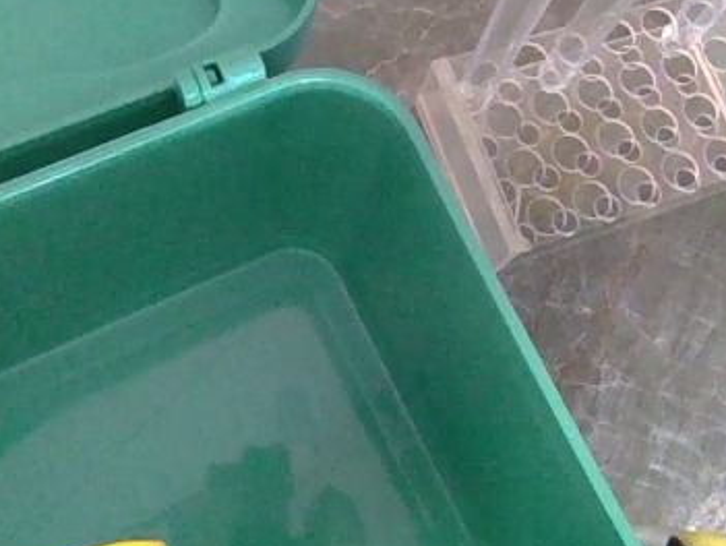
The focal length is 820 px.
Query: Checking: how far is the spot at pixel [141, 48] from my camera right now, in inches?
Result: roughly 8.4 in
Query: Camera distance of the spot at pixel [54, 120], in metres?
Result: roughly 0.176 m
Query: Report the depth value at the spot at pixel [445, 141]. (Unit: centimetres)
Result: roughly 29.4 cm
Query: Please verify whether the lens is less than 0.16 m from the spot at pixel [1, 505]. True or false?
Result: false
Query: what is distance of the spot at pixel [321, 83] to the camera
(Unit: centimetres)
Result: roughly 18.3 cm
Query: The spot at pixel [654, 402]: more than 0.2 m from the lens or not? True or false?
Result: true
